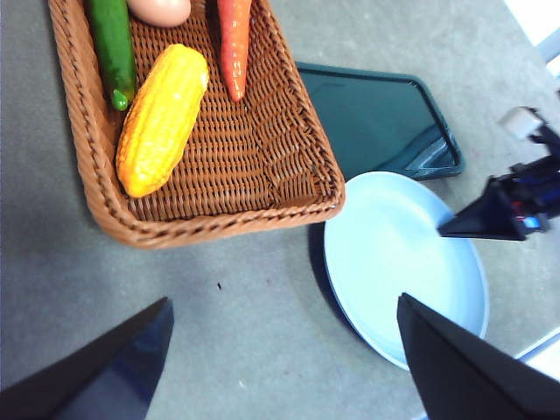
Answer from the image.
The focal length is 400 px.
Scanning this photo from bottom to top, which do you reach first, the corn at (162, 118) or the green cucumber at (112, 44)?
the corn

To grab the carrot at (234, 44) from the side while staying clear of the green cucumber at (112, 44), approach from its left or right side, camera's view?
right

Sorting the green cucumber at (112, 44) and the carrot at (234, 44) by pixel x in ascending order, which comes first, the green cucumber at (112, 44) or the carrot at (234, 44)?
the green cucumber

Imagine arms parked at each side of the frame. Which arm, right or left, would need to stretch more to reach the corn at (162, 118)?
right

